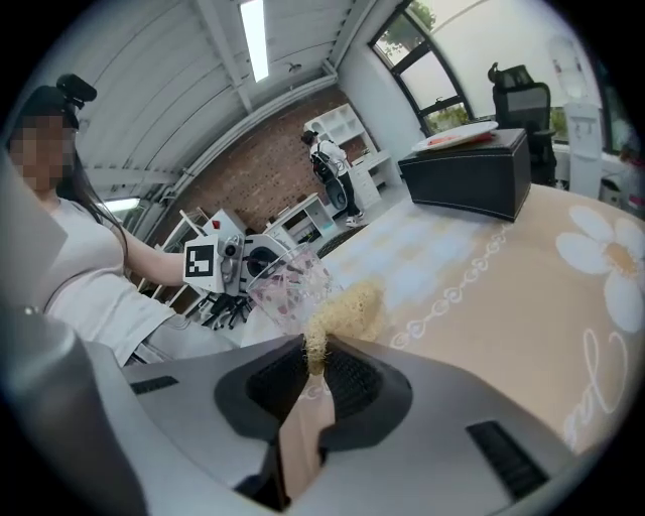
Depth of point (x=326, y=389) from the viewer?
roughly 12.6 cm
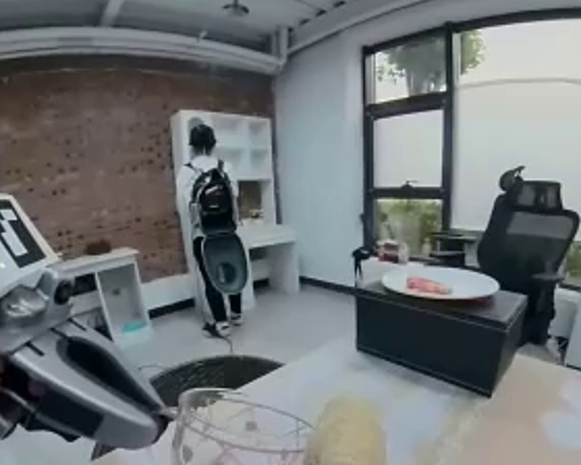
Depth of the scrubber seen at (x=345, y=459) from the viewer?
roughly 8.6 cm
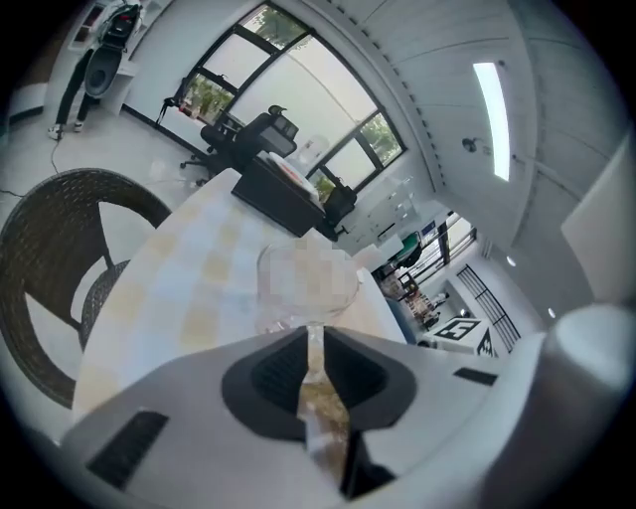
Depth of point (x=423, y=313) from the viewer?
roughly 364.9 cm
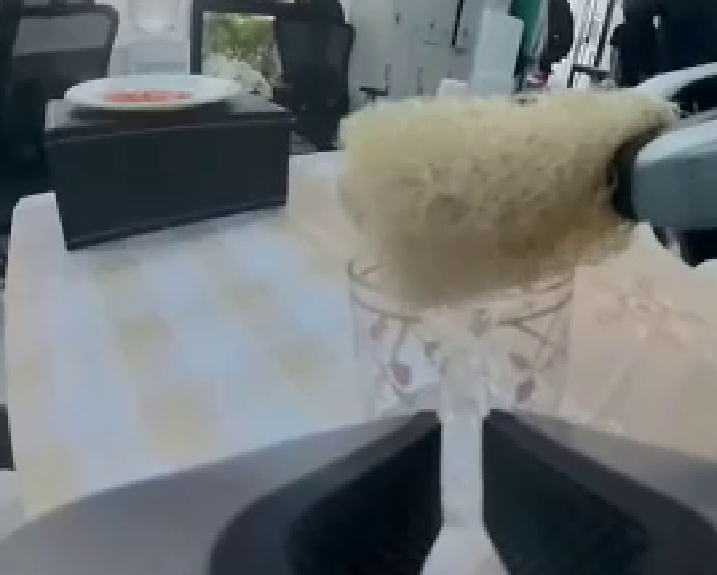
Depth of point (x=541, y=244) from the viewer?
roughly 8.7 cm
